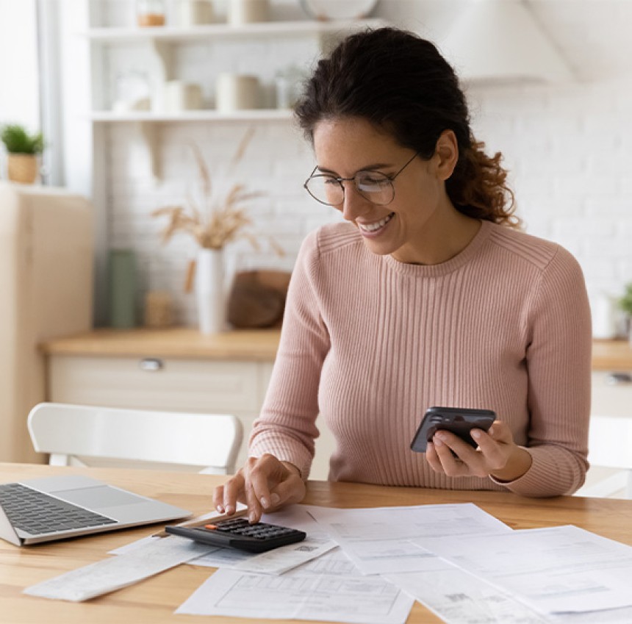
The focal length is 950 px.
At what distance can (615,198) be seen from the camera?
3574 millimetres

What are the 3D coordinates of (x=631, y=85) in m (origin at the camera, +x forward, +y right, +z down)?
(3.53, 1.18, -0.84)

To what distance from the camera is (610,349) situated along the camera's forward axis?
10.4 ft

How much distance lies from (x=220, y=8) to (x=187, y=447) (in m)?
2.40

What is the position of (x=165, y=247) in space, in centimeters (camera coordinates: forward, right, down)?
(404, -64, -28)

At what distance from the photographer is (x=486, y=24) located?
333 centimetres

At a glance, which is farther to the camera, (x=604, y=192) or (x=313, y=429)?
(x=604, y=192)

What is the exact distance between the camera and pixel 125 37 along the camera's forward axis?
12.5 feet

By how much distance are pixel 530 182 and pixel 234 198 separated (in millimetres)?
1181

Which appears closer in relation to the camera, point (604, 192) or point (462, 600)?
point (462, 600)

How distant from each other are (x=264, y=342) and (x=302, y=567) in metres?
2.17

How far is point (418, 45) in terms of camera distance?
162 cm

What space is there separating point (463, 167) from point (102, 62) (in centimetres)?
262

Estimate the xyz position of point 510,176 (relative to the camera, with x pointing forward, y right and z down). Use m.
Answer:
(3.67, 0.75, -0.53)

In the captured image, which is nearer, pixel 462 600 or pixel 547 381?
pixel 462 600

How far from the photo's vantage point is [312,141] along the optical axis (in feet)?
5.48

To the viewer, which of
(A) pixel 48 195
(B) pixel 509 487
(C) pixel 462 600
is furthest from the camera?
(A) pixel 48 195

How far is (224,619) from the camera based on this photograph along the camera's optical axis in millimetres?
1052

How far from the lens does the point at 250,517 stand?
1381 millimetres

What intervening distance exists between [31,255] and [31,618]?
2517mm

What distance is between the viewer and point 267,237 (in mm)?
3922

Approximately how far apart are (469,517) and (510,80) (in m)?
2.50

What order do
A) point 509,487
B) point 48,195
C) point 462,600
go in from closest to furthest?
1. point 462,600
2. point 509,487
3. point 48,195
